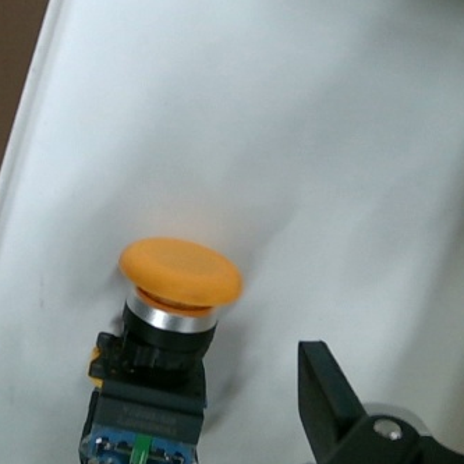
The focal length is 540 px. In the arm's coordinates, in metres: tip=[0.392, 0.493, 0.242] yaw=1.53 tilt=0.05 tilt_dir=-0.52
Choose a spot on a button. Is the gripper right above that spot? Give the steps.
Button: pixel (160, 354)
Where the gripper would land: (139, 351)
Gap right in the picture ~ 0.007 m
Gap up in the picture ~ 0.003 m
Picture right, in the arm's axes = (cos(yaw), sin(yaw)) = (cos(1.53), sin(1.53)) = (0.041, 0.999)
Picture up, in the arm's axes = (-sin(yaw), cos(yaw)) = (-0.999, 0.041)
Move = gap right * picture right + gap up * picture up = 0.007 * (0.041, 0.999) + 0.003 * (-0.999, 0.041) = (-0.003, 0.007) m
Goal = tip + move = (0.392, 0.493) + (-0.003, 0.007) = (0.389, 0.500) m
Length of the move = sqrt((-0.003)**2 + 0.007**2) = 0.008 m
Lined up (within 0.02 m)? 0.008 < 0.02, so yes
